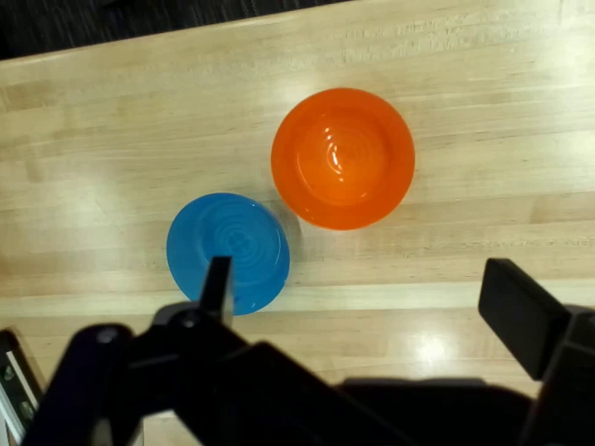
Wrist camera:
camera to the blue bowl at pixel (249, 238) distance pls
About 18.0 inches
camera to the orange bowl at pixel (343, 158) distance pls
About 16.9 inches
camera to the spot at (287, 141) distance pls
About 16.2 inches
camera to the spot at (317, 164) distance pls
About 17.0 inches
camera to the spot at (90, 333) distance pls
About 4.0 inches
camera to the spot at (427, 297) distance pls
About 17.9 inches
